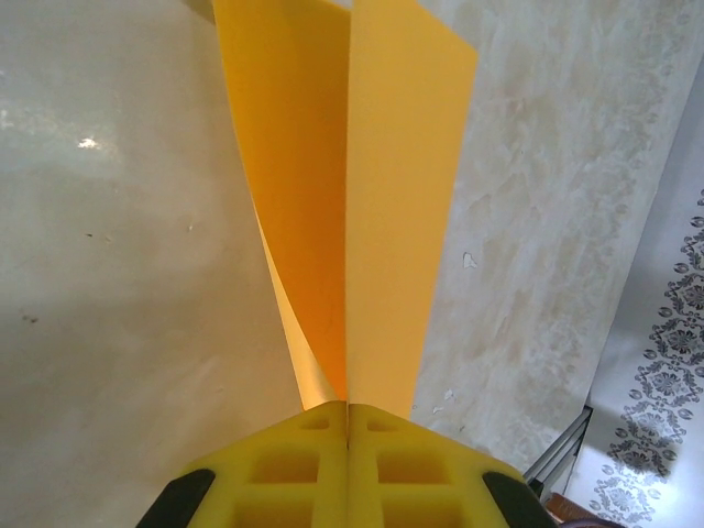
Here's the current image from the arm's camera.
Prompt: How far apart, point to point, are the paper @ (x=363, y=197) and the surface at (x=76, y=306), in millimetres? Number only.
Response: 78

Prompt: Is the surface at (x=67, y=325) nearer to the camera than the paper @ (x=363, y=197), or the other way round?
Response: surface at (x=67, y=325)

Prompt: Can you estimate how far the surface at (x=257, y=114) is from the surface at (x=89, y=153), in millimetres? Number only.
Response: 35

Prompt: Let me know the depth of the surface at (x=198, y=210). Measure in millimetres. Number only.
Response: 94

Prompt: At what distance from the camera does the surface at (x=693, y=123) appear, in millimetres? Number only.
Response: 530

Prompt: Which of the surface at (x=257, y=114) and the surface at (x=531, y=441) is at the front, depth-wise?
Response: surface at (x=257, y=114)

Prompt: Say the depth of the surface at (x=76, y=306). Measure in millimetres. Number only.
Response: 81

